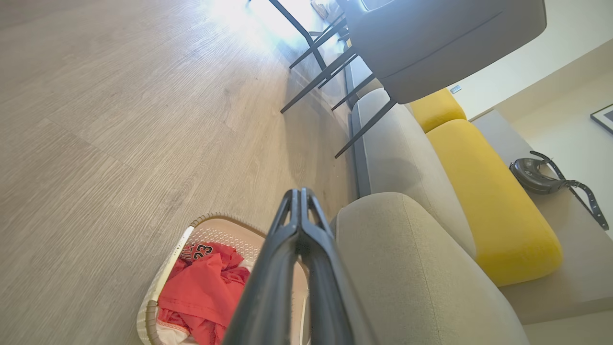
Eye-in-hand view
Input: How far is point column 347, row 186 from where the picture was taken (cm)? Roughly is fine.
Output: Around 120 centimeters.
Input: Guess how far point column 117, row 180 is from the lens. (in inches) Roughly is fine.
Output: Around 18 inches.
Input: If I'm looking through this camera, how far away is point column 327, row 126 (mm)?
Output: Around 1408 millimeters.
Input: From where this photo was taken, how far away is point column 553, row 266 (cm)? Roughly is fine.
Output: Around 109 centimeters.
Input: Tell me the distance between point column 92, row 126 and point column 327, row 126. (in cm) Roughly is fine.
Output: Around 111 centimeters.
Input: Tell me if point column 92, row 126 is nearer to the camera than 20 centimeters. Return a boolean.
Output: False
